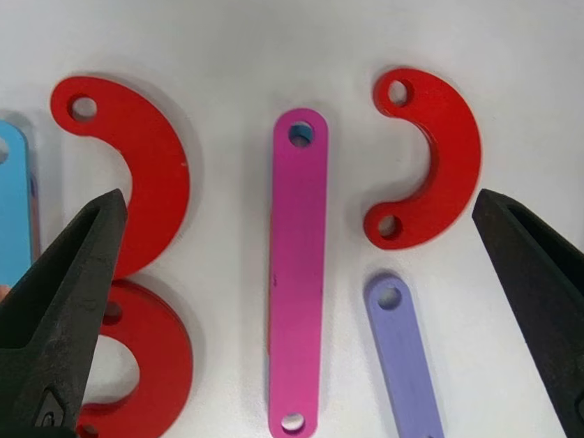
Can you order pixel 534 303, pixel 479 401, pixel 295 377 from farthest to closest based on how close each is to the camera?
pixel 479 401
pixel 295 377
pixel 534 303

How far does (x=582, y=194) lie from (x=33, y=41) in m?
0.223

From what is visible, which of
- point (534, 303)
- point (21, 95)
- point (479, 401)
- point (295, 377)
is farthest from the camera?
point (479, 401)

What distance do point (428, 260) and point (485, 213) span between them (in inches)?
2.88

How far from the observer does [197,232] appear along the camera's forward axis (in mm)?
169

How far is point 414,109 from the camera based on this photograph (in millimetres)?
170

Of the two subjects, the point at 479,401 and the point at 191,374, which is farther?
the point at 479,401

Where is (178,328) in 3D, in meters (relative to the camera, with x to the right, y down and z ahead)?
(-0.043, 0.041, 0.166)

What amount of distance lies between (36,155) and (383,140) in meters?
0.128

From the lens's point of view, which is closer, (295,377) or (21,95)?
(21,95)

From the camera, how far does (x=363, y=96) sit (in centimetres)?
17.3

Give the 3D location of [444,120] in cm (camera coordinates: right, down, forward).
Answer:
(5.7, -3.7, 17.3)

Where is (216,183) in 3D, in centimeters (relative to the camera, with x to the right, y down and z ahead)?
(-2.8, -1.3, 16.8)

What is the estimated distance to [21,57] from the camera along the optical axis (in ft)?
0.489

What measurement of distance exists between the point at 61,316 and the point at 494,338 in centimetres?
18.2

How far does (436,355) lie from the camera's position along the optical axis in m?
0.197

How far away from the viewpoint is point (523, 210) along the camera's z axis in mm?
110

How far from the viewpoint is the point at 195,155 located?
165 mm

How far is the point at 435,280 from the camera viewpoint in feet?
0.628

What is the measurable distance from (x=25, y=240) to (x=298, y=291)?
98mm

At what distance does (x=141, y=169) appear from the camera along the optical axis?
15.4 centimetres

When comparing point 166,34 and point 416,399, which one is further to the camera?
point 416,399
